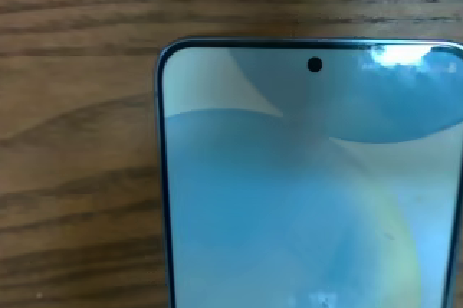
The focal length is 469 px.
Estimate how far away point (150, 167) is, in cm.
12.5
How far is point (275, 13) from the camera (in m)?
0.111
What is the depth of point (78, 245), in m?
0.133
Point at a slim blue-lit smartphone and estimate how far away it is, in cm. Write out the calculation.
Location: (312, 252)
Edges: (167, 259), (454, 259)
Apparent size = 454 - 167 = 287 px
Physical size ≈ 7.4 cm
Depth = focal length · physical size / apparent size = 469 · 7.4 / 287 = 12.1 cm
